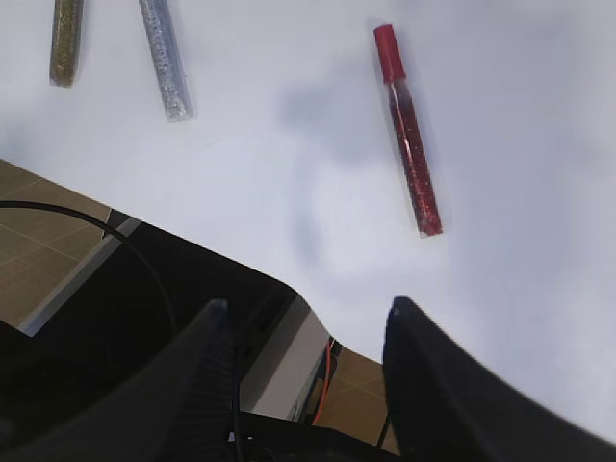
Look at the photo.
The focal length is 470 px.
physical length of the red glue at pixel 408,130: 0.13 m
